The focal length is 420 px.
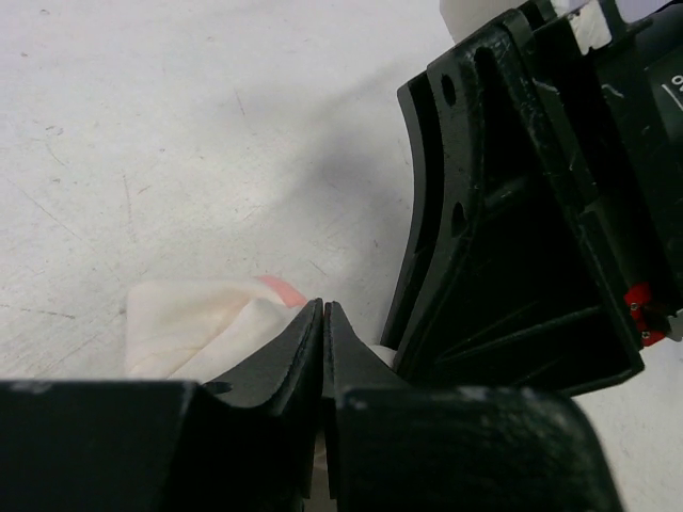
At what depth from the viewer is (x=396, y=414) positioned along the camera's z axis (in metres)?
0.032

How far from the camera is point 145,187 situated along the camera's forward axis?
0.600 ft

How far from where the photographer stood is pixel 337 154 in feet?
0.776

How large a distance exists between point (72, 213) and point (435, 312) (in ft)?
0.475

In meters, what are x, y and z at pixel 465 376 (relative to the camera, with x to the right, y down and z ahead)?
(0.039, 0.036, 0.130)

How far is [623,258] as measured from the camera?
10.9 cm

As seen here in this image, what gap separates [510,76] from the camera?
0.092m

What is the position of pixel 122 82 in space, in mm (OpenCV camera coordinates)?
(-111, -91, 212)

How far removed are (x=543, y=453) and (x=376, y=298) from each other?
0.532ft

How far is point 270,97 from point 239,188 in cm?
7.6

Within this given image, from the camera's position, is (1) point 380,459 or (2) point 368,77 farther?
(2) point 368,77

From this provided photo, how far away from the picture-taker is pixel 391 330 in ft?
0.490

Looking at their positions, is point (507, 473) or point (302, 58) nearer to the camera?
point (507, 473)

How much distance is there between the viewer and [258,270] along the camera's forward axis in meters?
0.179

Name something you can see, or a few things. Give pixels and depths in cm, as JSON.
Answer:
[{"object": "black housing", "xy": [653, 101], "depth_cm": 9.1}]

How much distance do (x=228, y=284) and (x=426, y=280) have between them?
7.9cm

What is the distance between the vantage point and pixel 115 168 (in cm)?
18.3
